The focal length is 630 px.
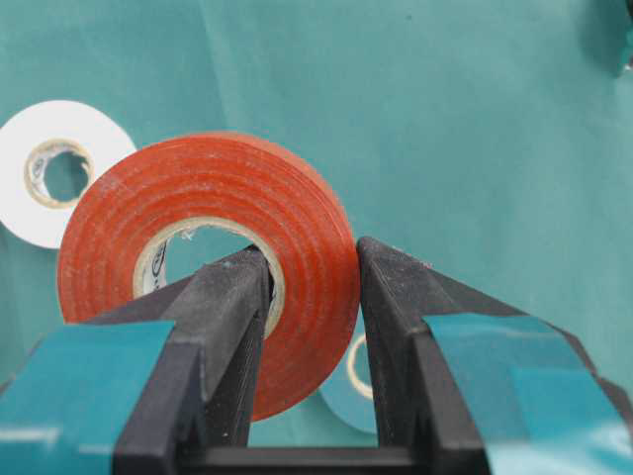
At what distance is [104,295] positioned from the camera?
0.144 m

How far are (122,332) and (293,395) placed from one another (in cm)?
7.2

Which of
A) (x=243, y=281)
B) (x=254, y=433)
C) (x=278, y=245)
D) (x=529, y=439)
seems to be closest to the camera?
(x=529, y=439)

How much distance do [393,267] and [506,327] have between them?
0.118 ft

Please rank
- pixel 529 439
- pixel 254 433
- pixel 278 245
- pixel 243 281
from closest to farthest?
pixel 529 439 → pixel 243 281 → pixel 278 245 → pixel 254 433

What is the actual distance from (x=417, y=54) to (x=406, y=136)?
0.046 metres

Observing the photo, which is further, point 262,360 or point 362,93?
point 362,93

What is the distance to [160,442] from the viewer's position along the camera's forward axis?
2.64 inches

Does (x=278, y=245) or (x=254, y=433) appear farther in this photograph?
(x=254, y=433)

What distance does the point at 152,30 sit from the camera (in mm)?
346

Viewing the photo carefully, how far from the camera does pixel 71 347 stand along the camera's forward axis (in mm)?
86

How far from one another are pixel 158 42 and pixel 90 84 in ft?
0.145

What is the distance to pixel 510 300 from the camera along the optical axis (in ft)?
1.128

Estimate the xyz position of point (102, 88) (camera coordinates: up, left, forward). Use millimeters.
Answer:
(79, 112, 344)

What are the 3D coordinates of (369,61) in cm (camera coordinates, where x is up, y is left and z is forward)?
(9.4, -3.4, 34.8)

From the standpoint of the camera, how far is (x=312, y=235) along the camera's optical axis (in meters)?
0.142

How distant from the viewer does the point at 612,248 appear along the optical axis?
0.346 metres

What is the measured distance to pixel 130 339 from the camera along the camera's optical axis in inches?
3.47

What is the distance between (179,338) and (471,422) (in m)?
0.041

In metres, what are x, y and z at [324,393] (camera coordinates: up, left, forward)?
(-0.083, -0.009, 0.324)

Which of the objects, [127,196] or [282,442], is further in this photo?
[282,442]

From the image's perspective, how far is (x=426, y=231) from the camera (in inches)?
13.56

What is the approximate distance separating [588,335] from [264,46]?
0.784 ft
